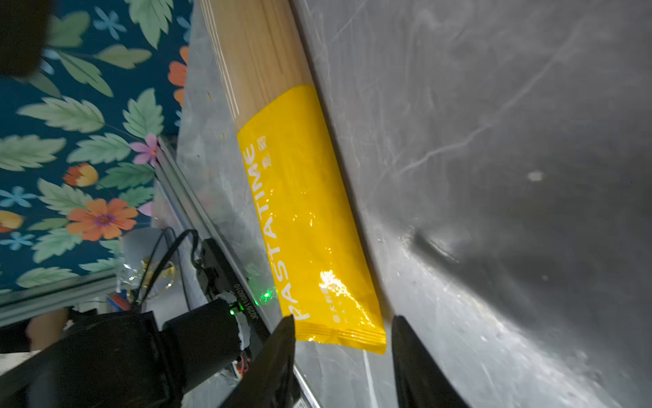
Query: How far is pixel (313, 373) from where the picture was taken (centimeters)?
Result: Approximately 19.7 cm
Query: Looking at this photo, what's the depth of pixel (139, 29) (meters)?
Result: Approximately 0.303 m
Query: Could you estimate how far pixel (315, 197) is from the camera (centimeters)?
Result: Approximately 14.3 cm
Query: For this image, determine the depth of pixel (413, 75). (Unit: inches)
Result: Approximately 4.7 in
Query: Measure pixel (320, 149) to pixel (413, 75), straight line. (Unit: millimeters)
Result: Approximately 64 mm
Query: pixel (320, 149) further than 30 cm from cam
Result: No
